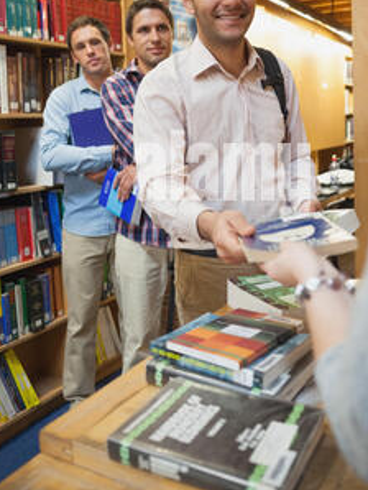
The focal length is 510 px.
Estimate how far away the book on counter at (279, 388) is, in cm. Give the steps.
Edges: (146, 380), (313, 377)
Actual span ≈ 33.2 cm
Span in pixels = √((313 - 146)² + (380 - 377)²) = 167 px
Depth = focal length × actual span / span in pixels = 510 × 33.2 / 167 = 101.4 cm
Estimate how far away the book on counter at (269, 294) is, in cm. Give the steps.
Edges: (227, 292), (301, 307)
Actual span ≈ 20.6 cm
Span in pixels = √((301 - 227)² + (307 - 292)²) = 76 px
Depth = focal length × actual span / span in pixels = 510 × 20.6 / 76 = 138.2 cm
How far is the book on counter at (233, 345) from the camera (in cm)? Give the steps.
Edges: (158, 338), (295, 368)
Actual span ≈ 27.6 cm
Span in pixels = √((295 - 158)² + (368 - 338)²) = 140 px
Depth = focal length × actual span / span in pixels = 510 × 27.6 / 140 = 100.5 cm
